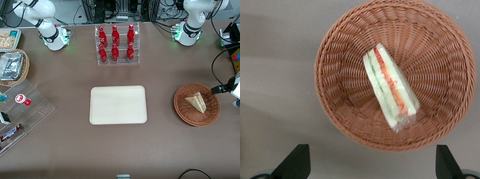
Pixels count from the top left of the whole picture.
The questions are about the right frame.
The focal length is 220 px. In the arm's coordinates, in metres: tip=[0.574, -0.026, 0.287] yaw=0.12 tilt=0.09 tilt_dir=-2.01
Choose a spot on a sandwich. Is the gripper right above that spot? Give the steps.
Sandwich: at (390, 87)
Spot straight below the gripper: (388, 82)
Error right in the picture ≈ 0.003 m
Error up in the picture ≈ -0.007 m
Picture right, in the arm's axes = (cos(yaw), sin(yaw)) = (cos(0.12), sin(0.12)) = (0.993, 0.120)
Picture up, in the arm's axes = (-sin(yaw), cos(yaw)) = (-0.120, 0.993)
Move = error right · picture right + error up · picture up = 0.003 · (0.993, 0.120) + (-0.007) · (-0.120, 0.993) = (0.004, -0.007) m
Goal = tip + move = (0.574, -0.026) + (0.004, -0.007) = (0.578, -0.033) m
Length of the move = √(0.004² + (-0.007)²) = 0.008 m
Lined up (within 0.02 m)? 0.008 < 0.02, so yes
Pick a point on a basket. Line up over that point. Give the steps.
Basket: at (444, 43)
Spot straight below the gripper: (388, 82)
Error right in the picture ≈ 0.102 m
Error up in the picture ≈ 0.056 m
Picture right, in the arm's axes = (cos(yaw), sin(yaw)) = (cos(0.12), sin(0.12)) = (0.993, 0.120)
Picture up, in the arm's axes = (-sin(yaw), cos(yaw)) = (-0.120, 0.993)
Move = error right · picture right + error up · picture up = 0.102 · (0.993, 0.120) + 0.056 · (-0.120, 0.993) = (0.095, 0.068) m
Goal = tip + move = (0.574, -0.026) + (0.095, 0.068) = (0.669, 0.042) m
Length of the move = √(0.095² + 0.068²) = 0.117 m
Already lined up (within 0.02 m)? 0.117 ≥ 0.02, so no
